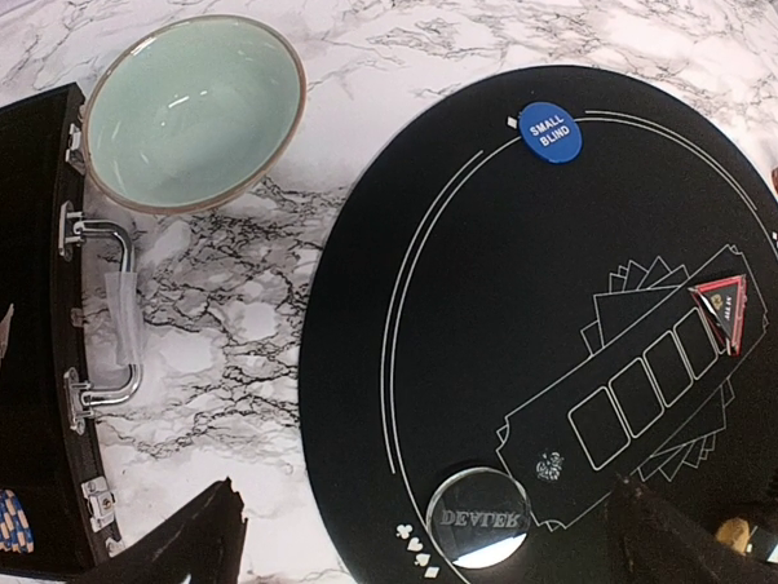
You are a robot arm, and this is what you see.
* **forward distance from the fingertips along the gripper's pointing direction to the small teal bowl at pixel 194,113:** 17 centimeters
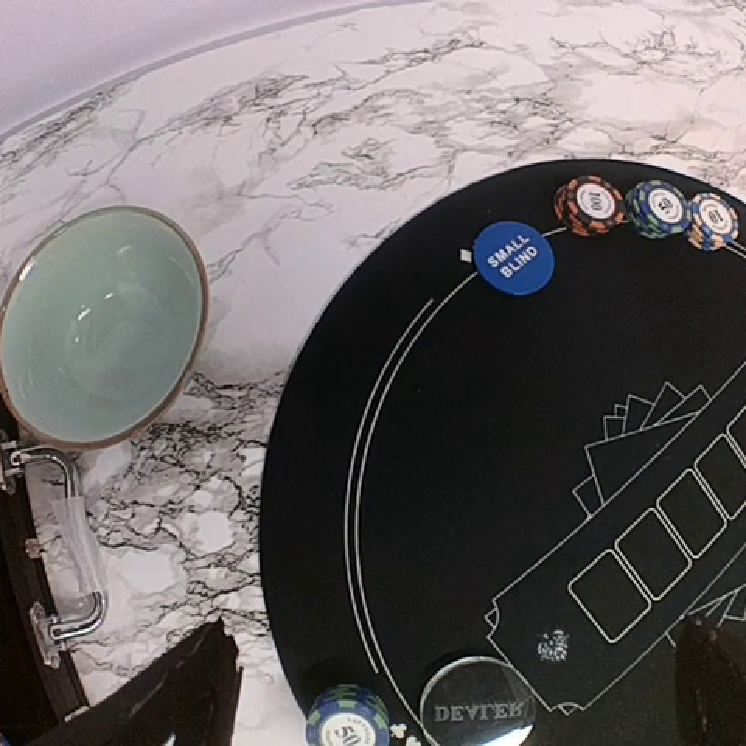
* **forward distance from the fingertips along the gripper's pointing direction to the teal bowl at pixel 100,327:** 16 centimeters
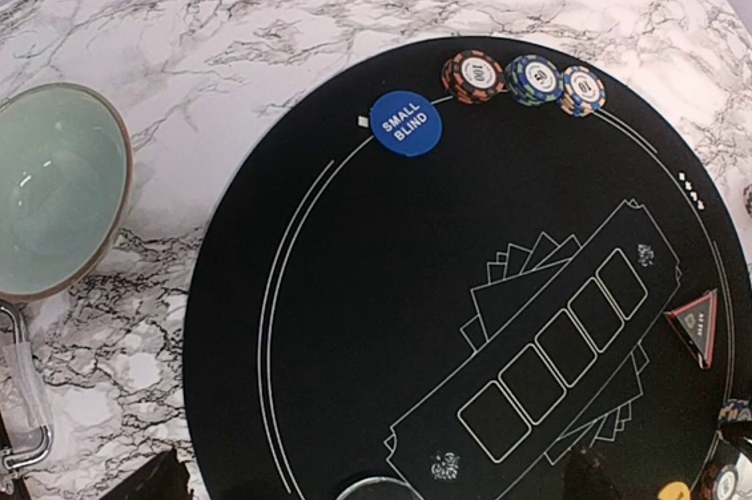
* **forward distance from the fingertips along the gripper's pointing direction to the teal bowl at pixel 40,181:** 15 centimeters
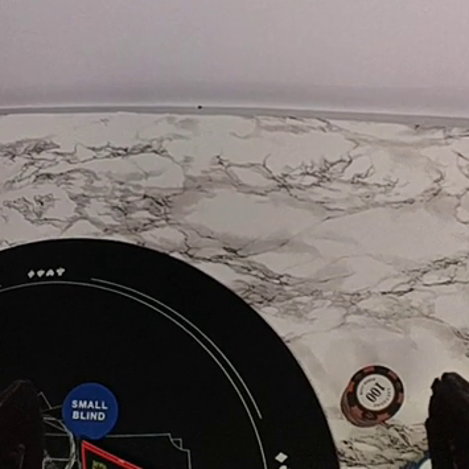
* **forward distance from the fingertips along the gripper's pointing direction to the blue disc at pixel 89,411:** 15 centimeters
